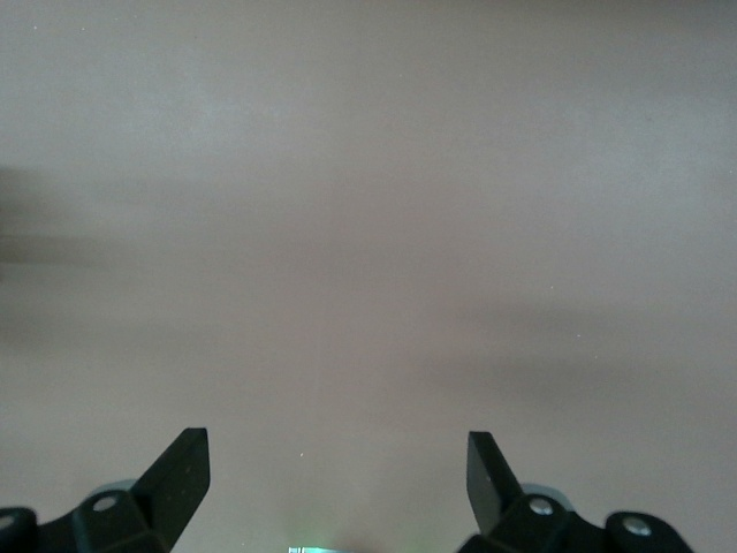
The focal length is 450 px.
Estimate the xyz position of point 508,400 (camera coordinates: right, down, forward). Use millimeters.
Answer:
(192, 172, 625)

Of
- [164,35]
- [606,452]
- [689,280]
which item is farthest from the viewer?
[606,452]

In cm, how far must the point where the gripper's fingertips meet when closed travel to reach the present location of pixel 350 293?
43.9

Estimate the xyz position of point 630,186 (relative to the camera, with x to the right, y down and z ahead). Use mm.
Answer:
(333, -119, 568)

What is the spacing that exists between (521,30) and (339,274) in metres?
0.377

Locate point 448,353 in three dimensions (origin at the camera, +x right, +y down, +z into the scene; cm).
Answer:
(10.6, 10.3, 61.4)

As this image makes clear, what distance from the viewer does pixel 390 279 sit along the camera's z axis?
59.6 cm

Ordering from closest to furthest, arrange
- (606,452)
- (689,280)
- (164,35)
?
(164,35), (689,280), (606,452)

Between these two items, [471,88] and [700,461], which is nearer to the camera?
[471,88]

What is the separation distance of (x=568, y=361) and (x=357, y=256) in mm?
325

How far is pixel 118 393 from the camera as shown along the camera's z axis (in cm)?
63.4

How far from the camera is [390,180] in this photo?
0.572 meters

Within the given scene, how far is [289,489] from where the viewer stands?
0.658 m

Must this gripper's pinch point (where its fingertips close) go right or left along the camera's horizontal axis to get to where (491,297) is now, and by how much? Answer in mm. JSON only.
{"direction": "right", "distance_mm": 171}

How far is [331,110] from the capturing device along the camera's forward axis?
557 mm

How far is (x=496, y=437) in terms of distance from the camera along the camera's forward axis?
635 mm

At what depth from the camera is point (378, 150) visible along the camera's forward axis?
56.6 centimetres

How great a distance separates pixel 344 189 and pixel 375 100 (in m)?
0.116

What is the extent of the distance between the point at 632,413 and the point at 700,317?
16.0cm

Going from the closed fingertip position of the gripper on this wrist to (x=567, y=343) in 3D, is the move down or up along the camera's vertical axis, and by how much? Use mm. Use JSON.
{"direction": "down", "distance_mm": 30}

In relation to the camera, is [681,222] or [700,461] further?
[700,461]

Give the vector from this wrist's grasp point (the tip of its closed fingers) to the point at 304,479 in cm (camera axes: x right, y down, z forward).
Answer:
(-8.8, 23.7, 49.1)

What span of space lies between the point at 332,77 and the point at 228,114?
0.455 feet

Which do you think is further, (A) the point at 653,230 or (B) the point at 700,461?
(B) the point at 700,461

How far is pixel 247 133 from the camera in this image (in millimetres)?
564

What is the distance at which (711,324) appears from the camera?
1.968ft

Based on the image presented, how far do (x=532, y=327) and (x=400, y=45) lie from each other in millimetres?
402
